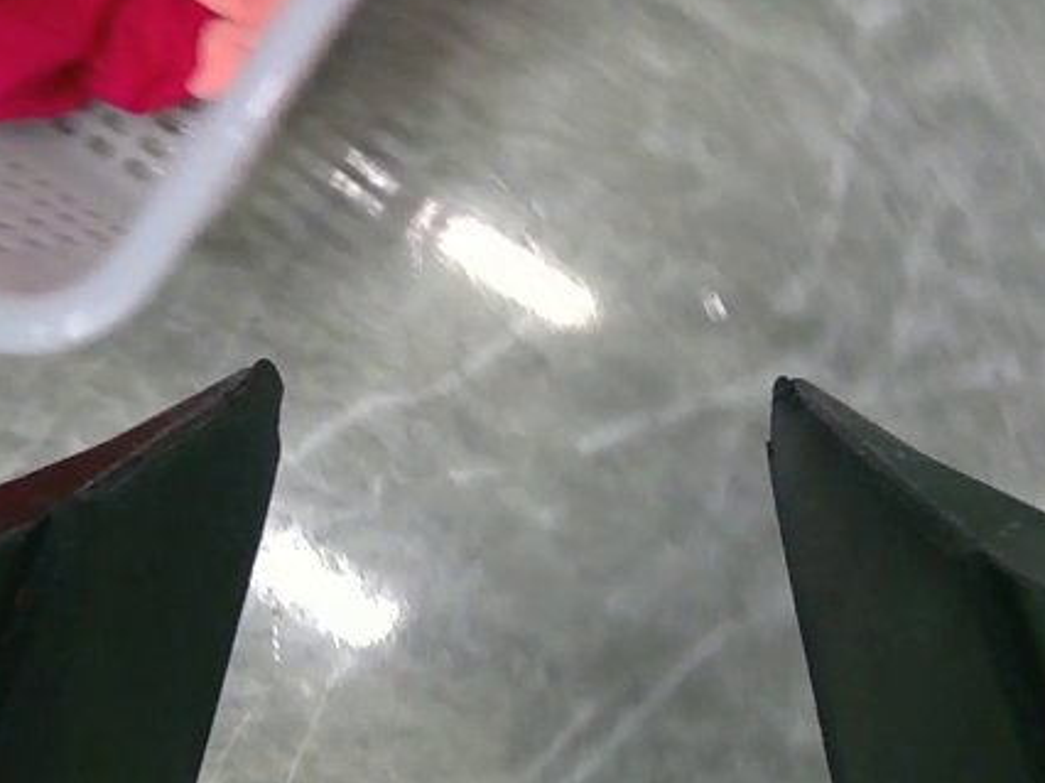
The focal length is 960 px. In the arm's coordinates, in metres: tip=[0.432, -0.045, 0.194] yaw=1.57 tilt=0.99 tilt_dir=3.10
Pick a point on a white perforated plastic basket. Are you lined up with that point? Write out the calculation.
White perforated plastic basket: pixel (15, 236)
Going straight down, the gripper lands at: (521, 392)
Gap right in the image ≈ -0.141 m
Gap up in the image ≈ 0.042 m
Image right, in the arm's axes = (cos(yaw), sin(yaw)) = (cos(1.57), sin(1.57)) = (0.001, 1.000)
Image up, in the arm's axes = (-sin(yaw), cos(yaw)) = (-1.000, 0.001)
Move = gap right · image right + gap up · image up = -0.141 · (0.001, 1.000) + 0.042 · (-1.000, 0.001) = (-0.042, -0.141) m
Goal = tip + move = (0.432, -0.045) + (-0.042, -0.141) = (0.390, -0.186) m
Distance to move = √((-0.042)² + (-0.141)²) = 0.147 m
Lined up (within 0.02 m)? 0.147 ≥ 0.02, so no
